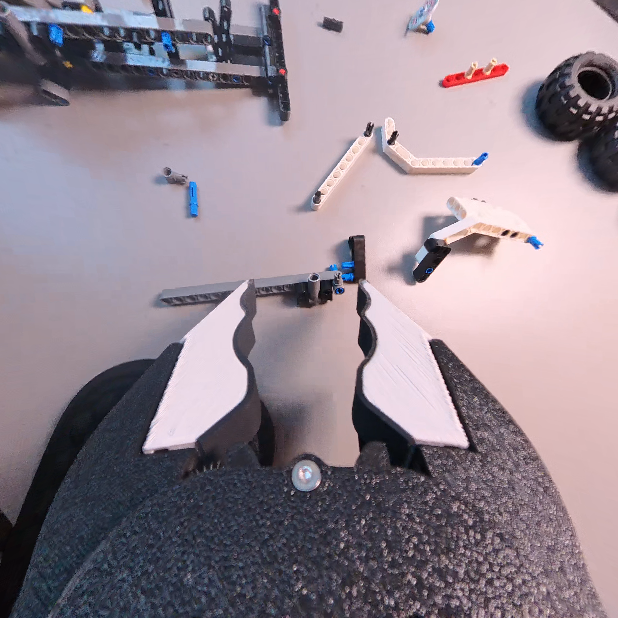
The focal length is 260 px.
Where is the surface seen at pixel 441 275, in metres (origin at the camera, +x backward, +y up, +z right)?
(-0.188, 0.024, 0.096)

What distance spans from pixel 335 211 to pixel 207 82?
0.447ft

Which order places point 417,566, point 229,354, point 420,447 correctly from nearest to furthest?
point 417,566 → point 420,447 → point 229,354

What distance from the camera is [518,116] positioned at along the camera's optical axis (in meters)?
0.207

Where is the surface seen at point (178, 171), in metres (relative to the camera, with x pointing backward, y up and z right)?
(-0.185, 0.098, -0.093)

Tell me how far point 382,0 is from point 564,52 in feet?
0.519

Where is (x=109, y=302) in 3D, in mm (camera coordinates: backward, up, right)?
(-172, 5, -132)

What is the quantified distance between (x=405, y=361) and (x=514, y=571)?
5.0cm

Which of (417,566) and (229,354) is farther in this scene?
(229,354)

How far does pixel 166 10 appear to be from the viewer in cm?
15.2

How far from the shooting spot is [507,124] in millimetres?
206

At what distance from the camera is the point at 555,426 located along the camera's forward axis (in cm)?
18.0

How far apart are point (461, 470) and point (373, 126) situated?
207mm

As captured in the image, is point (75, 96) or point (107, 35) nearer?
point (107, 35)

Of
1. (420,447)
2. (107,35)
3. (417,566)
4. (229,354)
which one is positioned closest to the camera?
(417,566)

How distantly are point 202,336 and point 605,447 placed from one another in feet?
0.898

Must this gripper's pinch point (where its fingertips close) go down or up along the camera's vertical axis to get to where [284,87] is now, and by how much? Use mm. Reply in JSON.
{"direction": "up", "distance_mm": 142}

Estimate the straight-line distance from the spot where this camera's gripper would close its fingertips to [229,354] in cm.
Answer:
7.8

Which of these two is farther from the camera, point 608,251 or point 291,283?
point 608,251

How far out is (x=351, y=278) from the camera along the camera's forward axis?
178 mm

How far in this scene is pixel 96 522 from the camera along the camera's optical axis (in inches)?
1.91

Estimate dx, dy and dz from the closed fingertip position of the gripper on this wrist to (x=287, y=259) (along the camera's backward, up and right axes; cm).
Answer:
(-3.0, 2.0, -1.5)

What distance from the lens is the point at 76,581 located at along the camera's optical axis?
0.041m

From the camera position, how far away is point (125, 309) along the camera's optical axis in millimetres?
172

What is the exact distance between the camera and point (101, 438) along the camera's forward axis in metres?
0.062

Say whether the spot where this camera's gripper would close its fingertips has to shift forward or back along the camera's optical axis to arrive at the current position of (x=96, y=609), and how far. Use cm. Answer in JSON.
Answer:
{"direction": "back", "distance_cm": 11.6}

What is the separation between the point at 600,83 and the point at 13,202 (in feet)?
1.405
